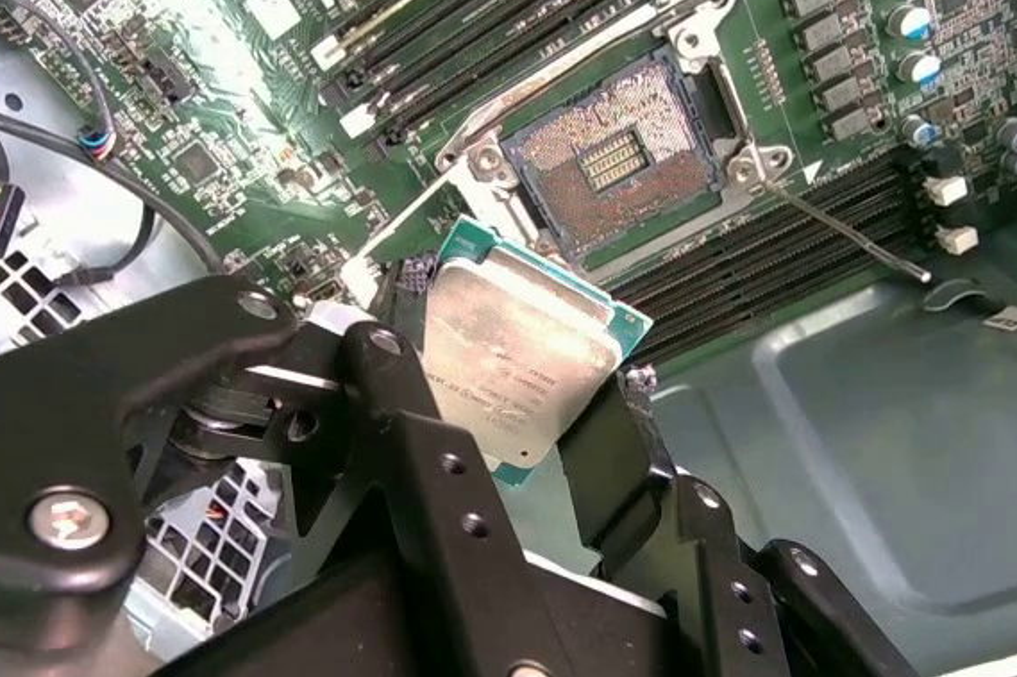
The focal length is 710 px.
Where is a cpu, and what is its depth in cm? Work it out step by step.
Position in the image: (519, 358)
Opposite edges: (427, 273), (584, 406)
Size in the image = √((584 − 427)² + (406 − 273)²) = 206 px
Real size ≈ 4.5 cm
Depth = focal length × real size / size in the image = 710 × 4.5 / 206 = 15.5 cm
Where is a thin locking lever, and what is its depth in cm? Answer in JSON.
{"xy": [862, 240], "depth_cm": 19.9}
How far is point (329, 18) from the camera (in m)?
0.214
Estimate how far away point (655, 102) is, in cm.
22.3
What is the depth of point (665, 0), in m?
0.206
